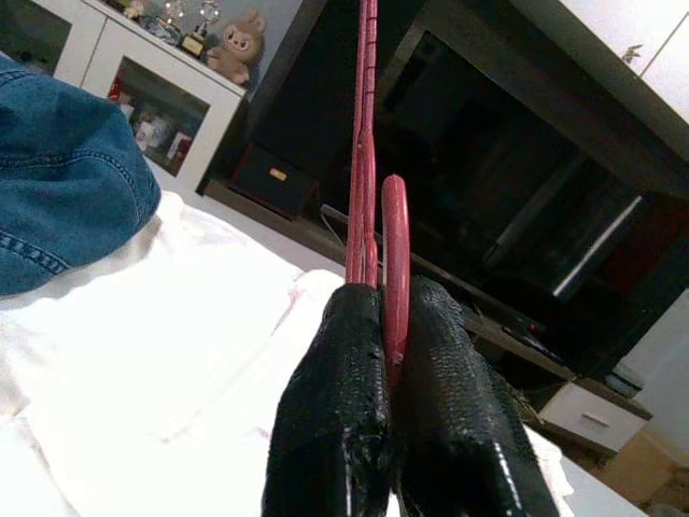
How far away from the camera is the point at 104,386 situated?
0.806ft

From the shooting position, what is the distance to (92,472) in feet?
0.617

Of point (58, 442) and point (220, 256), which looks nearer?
point (58, 442)

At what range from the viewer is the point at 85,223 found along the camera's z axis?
305mm

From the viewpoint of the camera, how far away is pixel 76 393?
229 millimetres

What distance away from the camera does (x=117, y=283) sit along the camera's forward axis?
0.331 metres

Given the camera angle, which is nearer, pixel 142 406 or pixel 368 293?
pixel 368 293

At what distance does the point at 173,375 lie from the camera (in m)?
0.286

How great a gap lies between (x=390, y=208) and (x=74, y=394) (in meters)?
0.224

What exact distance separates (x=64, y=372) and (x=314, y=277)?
0.398m

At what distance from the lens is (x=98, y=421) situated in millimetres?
220

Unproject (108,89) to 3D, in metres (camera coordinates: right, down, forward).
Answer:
(-0.637, -0.433, 1.138)

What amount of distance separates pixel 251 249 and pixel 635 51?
1.559 m

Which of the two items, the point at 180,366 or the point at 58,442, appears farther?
the point at 180,366

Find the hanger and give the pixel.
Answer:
[367,140]

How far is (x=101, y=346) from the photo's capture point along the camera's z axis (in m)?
0.272

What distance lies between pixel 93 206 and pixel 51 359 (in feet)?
0.379

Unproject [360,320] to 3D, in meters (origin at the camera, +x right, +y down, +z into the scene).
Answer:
(0.002, 0.011, 0.071)
